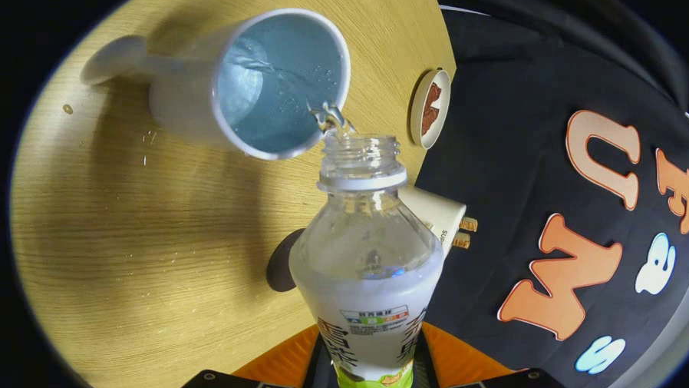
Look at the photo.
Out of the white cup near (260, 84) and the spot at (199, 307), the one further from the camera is the spot at (199, 307).
